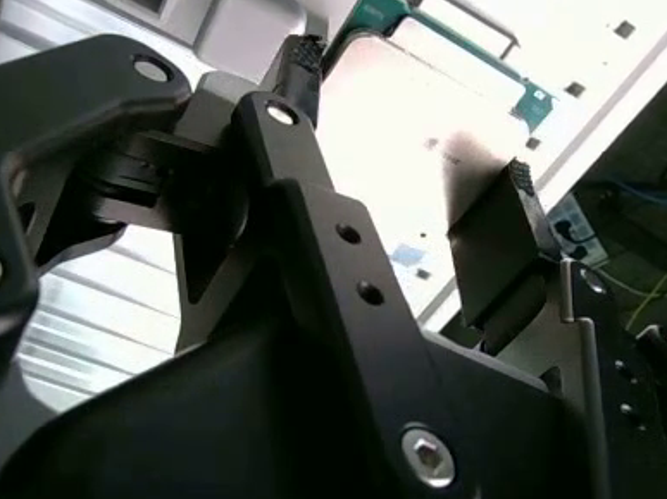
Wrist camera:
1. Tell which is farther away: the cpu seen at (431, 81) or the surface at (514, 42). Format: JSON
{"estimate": "surface at (514, 42)"}
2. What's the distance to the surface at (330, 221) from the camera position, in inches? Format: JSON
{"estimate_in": 3.6}
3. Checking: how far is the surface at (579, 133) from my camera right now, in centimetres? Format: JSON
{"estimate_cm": 40.3}
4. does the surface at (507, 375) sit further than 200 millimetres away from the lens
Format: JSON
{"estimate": false}
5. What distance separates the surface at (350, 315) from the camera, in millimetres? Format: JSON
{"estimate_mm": 78}
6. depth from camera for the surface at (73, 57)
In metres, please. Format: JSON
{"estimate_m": 0.100}
